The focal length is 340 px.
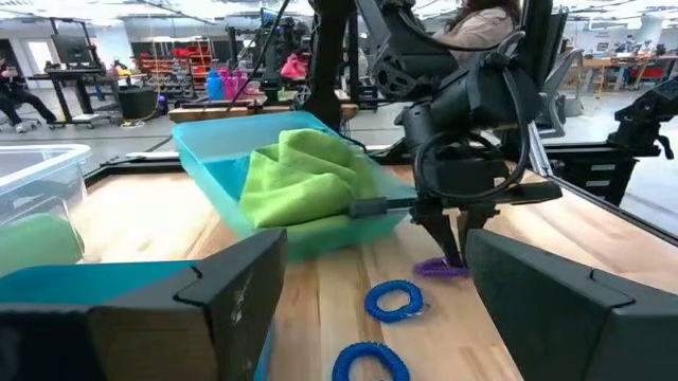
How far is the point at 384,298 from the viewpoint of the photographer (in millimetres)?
318

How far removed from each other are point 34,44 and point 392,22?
16.302 ft

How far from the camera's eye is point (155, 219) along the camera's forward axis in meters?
0.51

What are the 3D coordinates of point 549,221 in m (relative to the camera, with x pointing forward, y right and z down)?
(0.457, 0.278, 0.035)

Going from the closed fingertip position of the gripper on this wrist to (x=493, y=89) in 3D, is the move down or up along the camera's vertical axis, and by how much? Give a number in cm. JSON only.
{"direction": "up", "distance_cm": 10.7}

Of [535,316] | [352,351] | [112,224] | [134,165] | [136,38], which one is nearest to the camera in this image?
[535,316]

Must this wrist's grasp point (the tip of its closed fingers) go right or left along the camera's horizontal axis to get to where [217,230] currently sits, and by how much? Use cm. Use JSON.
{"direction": "left", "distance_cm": 18.4}

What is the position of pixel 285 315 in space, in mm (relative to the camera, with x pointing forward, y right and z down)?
(299, -49, 105)

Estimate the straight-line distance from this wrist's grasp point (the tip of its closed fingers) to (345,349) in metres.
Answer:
0.17

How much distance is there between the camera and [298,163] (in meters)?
0.36

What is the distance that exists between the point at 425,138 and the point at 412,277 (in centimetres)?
14.0

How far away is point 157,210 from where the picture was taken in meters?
0.54

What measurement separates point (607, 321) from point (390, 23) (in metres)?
0.34

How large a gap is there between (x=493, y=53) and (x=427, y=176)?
0.12 metres

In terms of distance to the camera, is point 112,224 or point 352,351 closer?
point 352,351

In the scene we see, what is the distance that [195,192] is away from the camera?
604 mm

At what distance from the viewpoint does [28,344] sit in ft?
0.14

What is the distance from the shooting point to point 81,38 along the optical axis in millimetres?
3706

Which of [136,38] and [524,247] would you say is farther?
[136,38]

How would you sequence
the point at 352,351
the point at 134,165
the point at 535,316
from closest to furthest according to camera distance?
the point at 535,316 → the point at 352,351 → the point at 134,165

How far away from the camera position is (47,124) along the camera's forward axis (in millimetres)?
3722

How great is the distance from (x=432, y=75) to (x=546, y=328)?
0.996 feet

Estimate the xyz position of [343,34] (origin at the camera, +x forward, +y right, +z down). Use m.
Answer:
(0.600, 0.003, -0.283)

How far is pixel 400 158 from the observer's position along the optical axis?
71.1 cm

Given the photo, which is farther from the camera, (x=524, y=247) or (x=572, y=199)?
(x=572, y=199)

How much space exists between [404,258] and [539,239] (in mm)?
175

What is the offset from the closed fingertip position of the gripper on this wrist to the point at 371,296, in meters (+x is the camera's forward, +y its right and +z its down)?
(0.202, 0.017, 0.073)
